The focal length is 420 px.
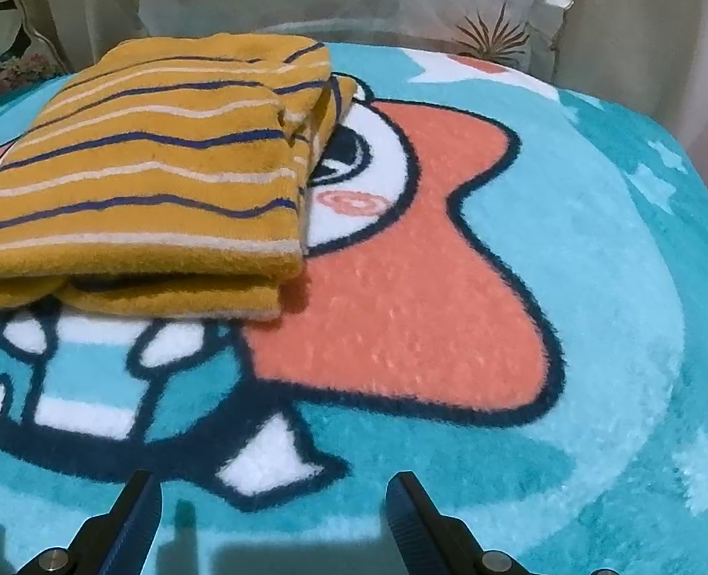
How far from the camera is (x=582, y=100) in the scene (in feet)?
1.218

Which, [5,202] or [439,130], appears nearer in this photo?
[5,202]

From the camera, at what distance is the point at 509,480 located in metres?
0.144

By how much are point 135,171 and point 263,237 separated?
7.3 centimetres

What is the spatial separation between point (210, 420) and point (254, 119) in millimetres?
138

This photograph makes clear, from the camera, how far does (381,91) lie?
0.317 meters

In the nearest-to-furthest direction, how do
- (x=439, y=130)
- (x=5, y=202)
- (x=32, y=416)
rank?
(x=32, y=416), (x=5, y=202), (x=439, y=130)

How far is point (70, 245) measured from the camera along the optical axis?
0.481 ft

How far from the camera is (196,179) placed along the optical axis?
0.574ft

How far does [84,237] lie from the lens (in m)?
0.149

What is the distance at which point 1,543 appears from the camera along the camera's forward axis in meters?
0.100

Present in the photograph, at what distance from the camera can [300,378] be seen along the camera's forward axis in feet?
0.536

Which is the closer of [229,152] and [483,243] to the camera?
[229,152]

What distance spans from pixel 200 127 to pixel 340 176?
0.087 m

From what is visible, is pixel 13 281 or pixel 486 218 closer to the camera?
pixel 13 281

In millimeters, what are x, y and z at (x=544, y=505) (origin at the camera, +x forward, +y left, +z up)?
(138, -81, -81)

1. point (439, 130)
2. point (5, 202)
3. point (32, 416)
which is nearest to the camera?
point (32, 416)

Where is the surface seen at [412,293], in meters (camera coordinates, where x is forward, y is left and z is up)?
(0.193, -0.027, -0.002)

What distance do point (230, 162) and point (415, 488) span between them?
155mm

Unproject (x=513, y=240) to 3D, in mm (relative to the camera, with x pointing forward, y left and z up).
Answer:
(222, -90, 29)

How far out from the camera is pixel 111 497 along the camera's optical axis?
12.4 centimetres

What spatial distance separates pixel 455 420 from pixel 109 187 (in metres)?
0.181

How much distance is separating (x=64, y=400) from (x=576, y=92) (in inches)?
21.36
